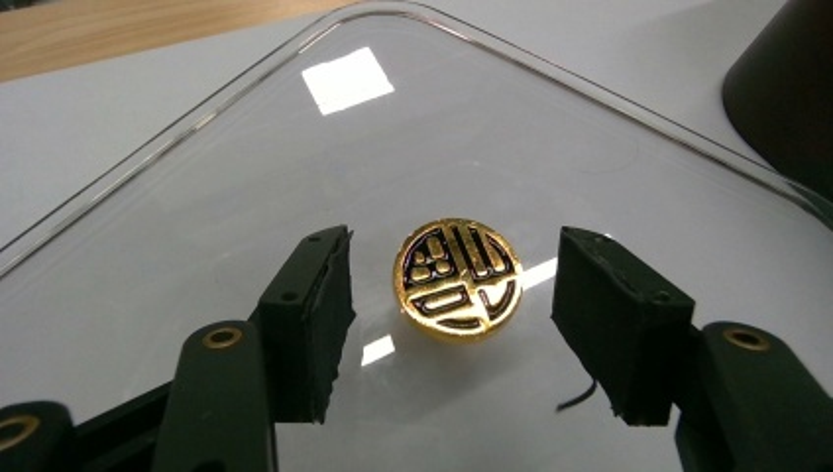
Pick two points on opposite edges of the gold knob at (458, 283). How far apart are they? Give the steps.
True size ≈ 3.1 cm
Edges: (458, 219), (458, 337)
Size in pixels = 337 − 219 = 118 px
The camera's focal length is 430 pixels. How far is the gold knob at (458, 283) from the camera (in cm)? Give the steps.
Distance = focal length × true size ÷ size in pixels = 430 × 3.1 ÷ 118 = 11.3 cm
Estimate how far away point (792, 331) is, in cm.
14.4
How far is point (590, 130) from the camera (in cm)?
18.4
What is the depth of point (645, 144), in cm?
18.1
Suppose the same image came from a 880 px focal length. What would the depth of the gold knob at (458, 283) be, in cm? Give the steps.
Distance = focal length × true size ÷ size in pixels = 880 × 3.1 ÷ 118 = 23.1 cm
